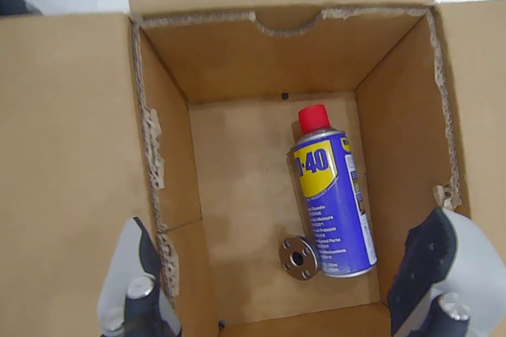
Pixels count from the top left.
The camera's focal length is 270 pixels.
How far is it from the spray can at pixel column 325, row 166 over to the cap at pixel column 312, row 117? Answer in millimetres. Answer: 60 mm
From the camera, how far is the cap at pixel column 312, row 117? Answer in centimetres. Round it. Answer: 29 cm
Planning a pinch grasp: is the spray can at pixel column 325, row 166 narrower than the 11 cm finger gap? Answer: yes
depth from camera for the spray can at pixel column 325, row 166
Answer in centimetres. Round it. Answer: 28 cm
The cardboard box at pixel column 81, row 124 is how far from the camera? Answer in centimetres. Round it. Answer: 16 cm
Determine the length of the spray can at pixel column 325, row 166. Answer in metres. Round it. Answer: 0.19 m
